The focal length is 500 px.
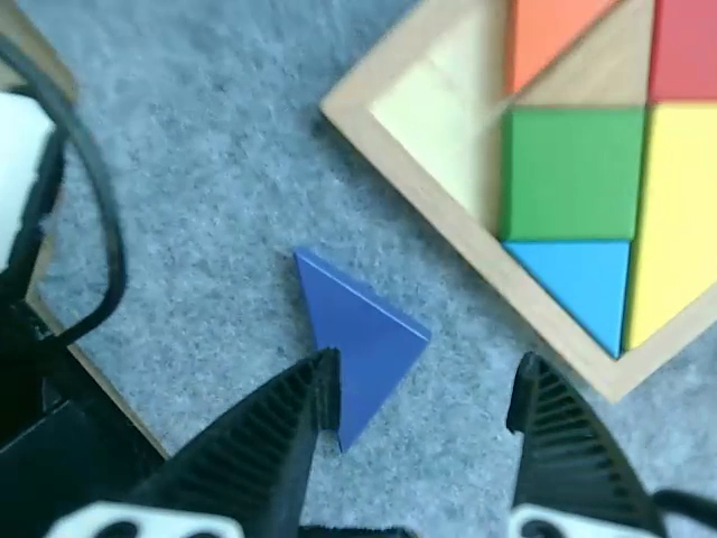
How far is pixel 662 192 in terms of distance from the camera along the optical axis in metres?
0.133

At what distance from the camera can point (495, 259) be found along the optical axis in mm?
139

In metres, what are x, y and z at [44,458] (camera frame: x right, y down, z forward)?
(-0.097, 0.056, 0.150)

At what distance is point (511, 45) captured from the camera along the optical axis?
0.428 feet

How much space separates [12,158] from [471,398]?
0.476 ft

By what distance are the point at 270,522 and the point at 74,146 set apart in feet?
0.392

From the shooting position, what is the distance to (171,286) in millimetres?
150

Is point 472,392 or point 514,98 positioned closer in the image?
point 514,98

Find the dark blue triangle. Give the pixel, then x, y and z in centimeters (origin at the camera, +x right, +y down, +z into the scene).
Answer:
(359, 336), at (-0.3, 1.9, 14.4)

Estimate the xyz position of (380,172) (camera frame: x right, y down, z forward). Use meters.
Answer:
(0.003, -0.026, 0.136)

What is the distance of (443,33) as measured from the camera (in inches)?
5.20

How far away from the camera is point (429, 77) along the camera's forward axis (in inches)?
5.39

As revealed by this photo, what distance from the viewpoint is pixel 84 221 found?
14.7 cm

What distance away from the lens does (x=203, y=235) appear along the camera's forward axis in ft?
0.482

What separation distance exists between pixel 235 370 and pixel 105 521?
0.082 m

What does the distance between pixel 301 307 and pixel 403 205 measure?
43 mm
